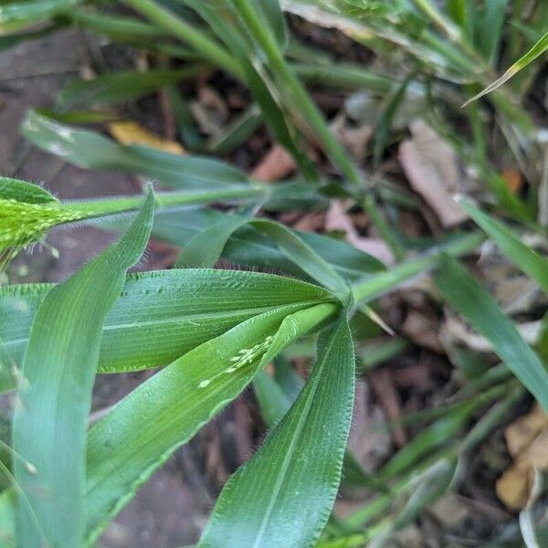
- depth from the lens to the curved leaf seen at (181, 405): 0.31 m
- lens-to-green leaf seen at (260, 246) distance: 0.40 m
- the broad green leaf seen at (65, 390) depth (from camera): 0.30 m
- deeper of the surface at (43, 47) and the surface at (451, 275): The surface at (43, 47)
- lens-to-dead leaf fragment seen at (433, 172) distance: 0.55 m
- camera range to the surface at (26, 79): 0.65 m
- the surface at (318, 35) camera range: 0.58 m
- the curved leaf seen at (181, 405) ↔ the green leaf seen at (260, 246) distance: 0.11 m
